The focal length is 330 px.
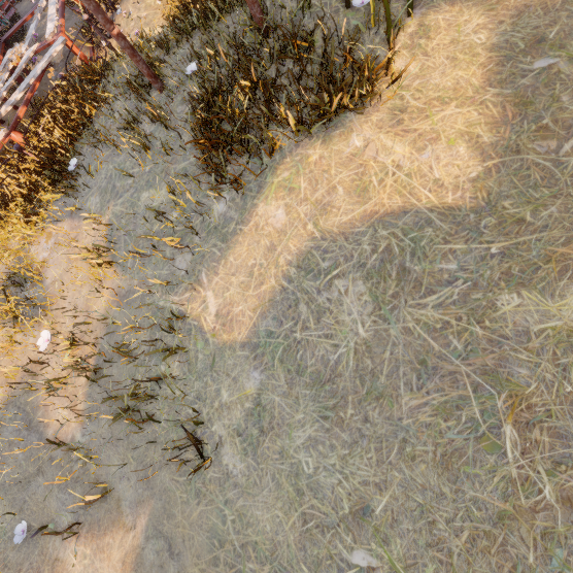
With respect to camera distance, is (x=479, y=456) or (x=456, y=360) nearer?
(x=479, y=456)

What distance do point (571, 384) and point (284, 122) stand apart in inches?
160

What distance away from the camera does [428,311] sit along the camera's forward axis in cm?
312

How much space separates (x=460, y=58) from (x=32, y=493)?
800 cm

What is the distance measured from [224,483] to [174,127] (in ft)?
15.9

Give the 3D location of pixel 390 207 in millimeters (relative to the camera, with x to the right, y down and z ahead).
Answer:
(1109, -856, 3549)

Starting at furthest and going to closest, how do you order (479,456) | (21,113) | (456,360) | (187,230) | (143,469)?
1. (21,113)
2. (187,230)
3. (143,469)
4. (456,360)
5. (479,456)

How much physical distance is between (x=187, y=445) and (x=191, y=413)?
481 millimetres

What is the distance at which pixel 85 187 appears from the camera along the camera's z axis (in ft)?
19.7

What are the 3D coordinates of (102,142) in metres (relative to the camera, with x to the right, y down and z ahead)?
(-3.51, -2.75, 6.06)

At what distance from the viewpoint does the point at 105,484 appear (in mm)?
4128

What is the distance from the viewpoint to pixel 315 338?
3479mm

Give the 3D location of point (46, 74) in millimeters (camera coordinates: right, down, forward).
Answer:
(-7960, -7041, 10377)

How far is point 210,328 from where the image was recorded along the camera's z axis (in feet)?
13.4

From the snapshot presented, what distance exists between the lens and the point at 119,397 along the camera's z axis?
163 inches

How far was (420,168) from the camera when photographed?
3545 millimetres

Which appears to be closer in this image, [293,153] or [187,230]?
[293,153]

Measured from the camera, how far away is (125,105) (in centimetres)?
619

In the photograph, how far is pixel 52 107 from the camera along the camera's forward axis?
7.30 m

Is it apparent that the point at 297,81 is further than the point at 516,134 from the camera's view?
Yes

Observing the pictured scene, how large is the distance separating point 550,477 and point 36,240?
8078 mm

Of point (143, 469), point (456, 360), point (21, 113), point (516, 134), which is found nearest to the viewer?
point (456, 360)

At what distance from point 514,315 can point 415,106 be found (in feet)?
8.34
